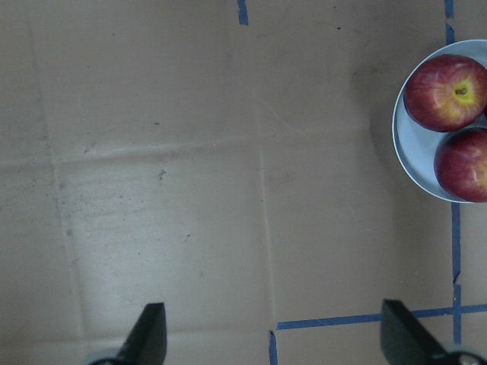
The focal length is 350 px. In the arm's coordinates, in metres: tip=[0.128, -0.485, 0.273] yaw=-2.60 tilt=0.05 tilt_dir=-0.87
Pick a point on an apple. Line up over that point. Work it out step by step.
Apple: at (445, 91)
Where the gripper would land: (258, 218)
Gap right in the picture ≈ 0.183 m
Gap up in the picture ≈ 0.133 m
Picture right, in the arm's axes = (cos(yaw), sin(yaw)) = (cos(-2.60), sin(-2.60)) = (-0.857, -0.516)
Picture up, in the arm's axes = (-sin(yaw), cos(yaw)) = (0.516, -0.857)
Move = gap right × picture right + gap up × picture up = 0.183 × (-0.857, -0.516) + 0.133 × (0.516, -0.857) = (-0.088, -0.208) m
New position = tip + move = (0.128, -0.485) + (-0.088, -0.208) = (0.040, -0.693) m
Distance to move = √((-0.088)² + (-0.208)²) = 0.226 m
Lined up before moving (within 0.02 m)? 0.226 ≥ 0.02, so no
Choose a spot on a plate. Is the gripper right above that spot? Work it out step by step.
Plate: at (416, 142)
Where the gripper would land: (258, 218)
Gap right in the picture ≈ 0.185 m
Gap up in the picture ≈ 0.087 m
Picture right, in the arm's axes = (cos(yaw), sin(yaw)) = (cos(-2.60), sin(-2.60)) = (-0.857, -0.516)
Picture up, in the arm's axes = (-sin(yaw), cos(yaw)) = (0.516, -0.857)
Move = gap right × picture right + gap up × picture up = 0.185 × (-0.857, -0.516) + 0.087 × (0.516, -0.857) = (-0.114, -0.170) m
New position = tip + move = (0.128, -0.485) + (-0.114, -0.170) = (0.014, -0.655) m
Distance to move = √((-0.114)² + (-0.170)²) = 0.205 m
Lined up (within 0.02 m)? 0.205 ≥ 0.02, so no
